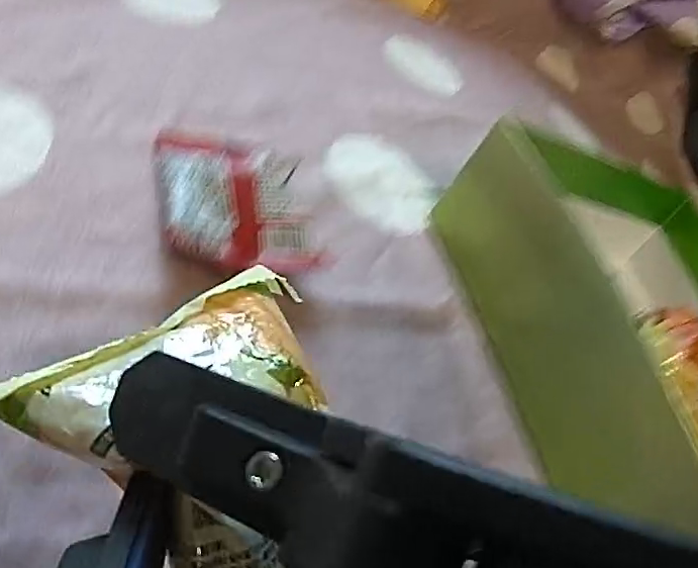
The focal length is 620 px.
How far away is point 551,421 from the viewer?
244 mm

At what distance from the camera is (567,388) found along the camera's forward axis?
0.782 feet

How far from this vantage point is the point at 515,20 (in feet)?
2.16

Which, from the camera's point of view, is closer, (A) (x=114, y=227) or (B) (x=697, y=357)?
(A) (x=114, y=227)

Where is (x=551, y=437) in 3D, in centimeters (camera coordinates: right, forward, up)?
(8.5, 24.2, -6.1)

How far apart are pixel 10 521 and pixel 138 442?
8.0 cm

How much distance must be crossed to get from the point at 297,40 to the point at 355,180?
139 mm

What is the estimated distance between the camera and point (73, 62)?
10.59 inches

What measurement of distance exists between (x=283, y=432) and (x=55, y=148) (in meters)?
0.20

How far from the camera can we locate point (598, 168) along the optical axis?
33.5 cm

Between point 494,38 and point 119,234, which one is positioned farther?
point 494,38

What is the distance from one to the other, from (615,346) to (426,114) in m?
0.24

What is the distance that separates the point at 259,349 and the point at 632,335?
15.4cm

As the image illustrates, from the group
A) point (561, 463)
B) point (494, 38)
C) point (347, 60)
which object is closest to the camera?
point (561, 463)

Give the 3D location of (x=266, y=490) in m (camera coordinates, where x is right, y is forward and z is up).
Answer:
(-0.010, 0.073, -0.025)

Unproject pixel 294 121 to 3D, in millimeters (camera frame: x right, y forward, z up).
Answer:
(-27, 322, 86)

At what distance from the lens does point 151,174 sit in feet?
0.81

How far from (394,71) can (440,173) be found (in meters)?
0.11

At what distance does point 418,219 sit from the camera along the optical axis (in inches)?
12.57

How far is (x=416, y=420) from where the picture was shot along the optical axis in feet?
0.75

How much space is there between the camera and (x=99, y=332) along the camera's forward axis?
0.19 metres

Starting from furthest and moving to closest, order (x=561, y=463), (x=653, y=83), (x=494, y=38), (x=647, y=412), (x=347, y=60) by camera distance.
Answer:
(x=653, y=83) → (x=494, y=38) → (x=347, y=60) → (x=561, y=463) → (x=647, y=412)

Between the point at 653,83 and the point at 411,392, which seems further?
the point at 653,83
